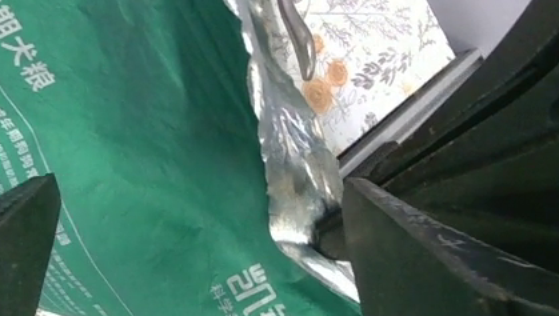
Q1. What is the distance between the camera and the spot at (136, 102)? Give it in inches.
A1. 6.2 in

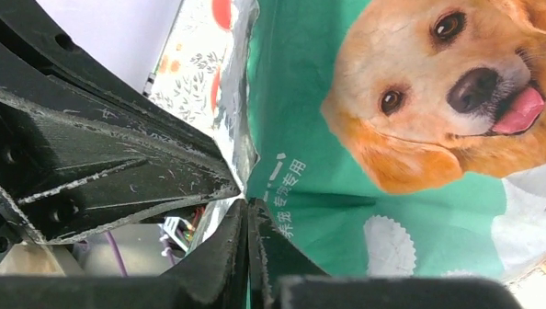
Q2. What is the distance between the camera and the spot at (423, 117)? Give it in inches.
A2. 6.7 in

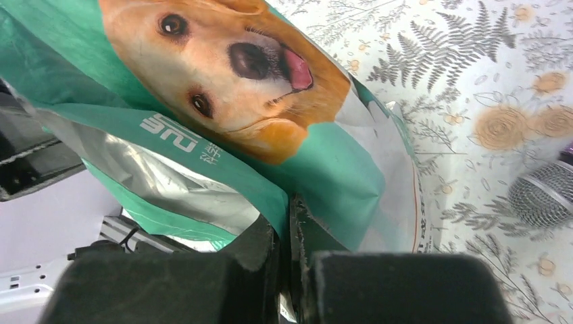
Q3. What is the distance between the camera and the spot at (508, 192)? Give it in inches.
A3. 10.8 in

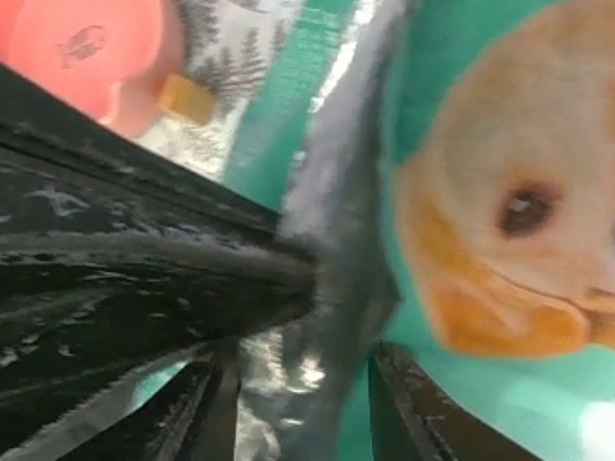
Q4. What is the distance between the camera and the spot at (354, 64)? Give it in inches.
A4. 4.7 in

